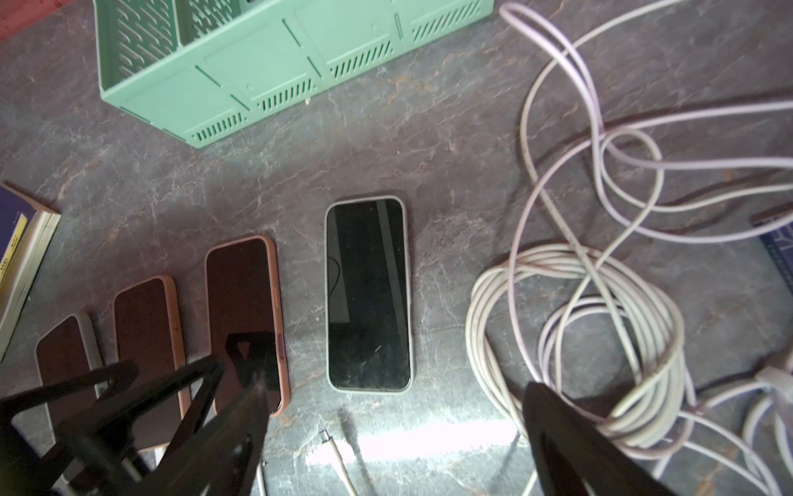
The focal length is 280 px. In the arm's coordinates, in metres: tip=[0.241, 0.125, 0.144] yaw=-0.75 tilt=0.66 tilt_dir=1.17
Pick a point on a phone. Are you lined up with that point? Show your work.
Phone: at (367, 264)
Going straight down, the gripper lands at: (435, 337)
Error right in the picture: about -0.057 m
Error up in the picture: about 0.055 m
Picture right, in the arm's axes = (cos(yaw), sin(yaw)) = (cos(-0.75), sin(-0.75)) = (0.732, -0.682)
Picture up, in the arm's axes = (-sin(yaw), cos(yaw)) = (0.682, 0.732)
Move = error right * picture right + error up * picture up = -0.057 * (0.732, -0.682) + 0.055 * (0.682, 0.732) = (-0.004, 0.079) m
New position = tip + move = (0.241, 0.125) + (-0.004, 0.079) = (0.237, 0.204) m
Distance to move = sqrt((-0.004)^2 + 0.079^2) = 0.079 m
Lined up (within 0.02 m)? 0.079 >= 0.02, so no
